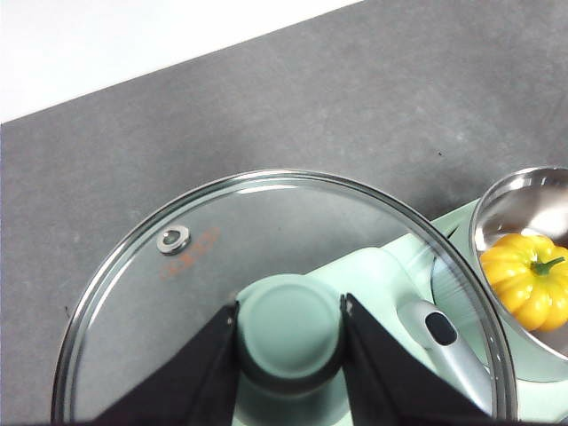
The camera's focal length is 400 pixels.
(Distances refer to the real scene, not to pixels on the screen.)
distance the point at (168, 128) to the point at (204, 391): 18.9 in.
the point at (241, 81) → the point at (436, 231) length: 17.5 in.
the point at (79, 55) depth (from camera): 19.0 in.
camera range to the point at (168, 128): 20.3 in.
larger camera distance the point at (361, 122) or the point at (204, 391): The point at (361, 122).
